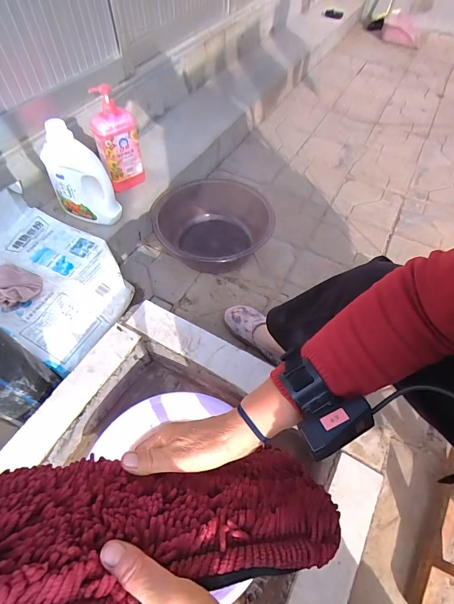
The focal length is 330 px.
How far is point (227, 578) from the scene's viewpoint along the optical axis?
0.265 meters

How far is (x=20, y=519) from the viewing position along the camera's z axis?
0.877 feet

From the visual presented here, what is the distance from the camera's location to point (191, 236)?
1069 mm

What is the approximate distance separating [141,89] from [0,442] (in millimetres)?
1136

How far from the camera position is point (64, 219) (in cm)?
93.9

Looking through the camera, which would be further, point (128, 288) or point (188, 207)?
point (188, 207)

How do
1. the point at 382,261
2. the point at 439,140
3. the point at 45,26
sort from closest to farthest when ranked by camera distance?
the point at 382,261 < the point at 45,26 < the point at 439,140

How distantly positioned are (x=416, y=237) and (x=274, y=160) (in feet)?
2.089

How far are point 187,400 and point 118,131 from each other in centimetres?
72.9

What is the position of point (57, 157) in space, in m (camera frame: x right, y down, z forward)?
(-0.404, -0.346, 0.776)

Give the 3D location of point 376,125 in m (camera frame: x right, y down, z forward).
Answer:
(0.738, -0.869, 1.599)

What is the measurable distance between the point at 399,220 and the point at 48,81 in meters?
1.192

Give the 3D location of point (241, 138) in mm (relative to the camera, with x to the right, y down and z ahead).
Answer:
(62, -710, 1411)

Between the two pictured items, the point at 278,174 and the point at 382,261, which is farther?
the point at 278,174

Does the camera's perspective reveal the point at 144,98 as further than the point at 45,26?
Yes

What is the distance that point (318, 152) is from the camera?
1416 millimetres

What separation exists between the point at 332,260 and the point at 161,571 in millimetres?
993

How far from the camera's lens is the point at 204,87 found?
1.404m

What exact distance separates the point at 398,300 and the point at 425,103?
1981mm

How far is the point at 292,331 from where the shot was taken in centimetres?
62.4

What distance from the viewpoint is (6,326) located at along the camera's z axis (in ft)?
2.399

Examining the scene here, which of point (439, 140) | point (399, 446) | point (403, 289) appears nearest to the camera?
point (403, 289)

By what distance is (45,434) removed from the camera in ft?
2.027
